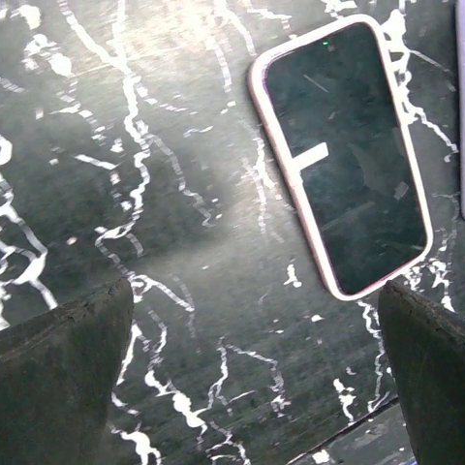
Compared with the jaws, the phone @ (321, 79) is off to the right.
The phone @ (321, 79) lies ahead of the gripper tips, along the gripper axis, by 117 millimetres.
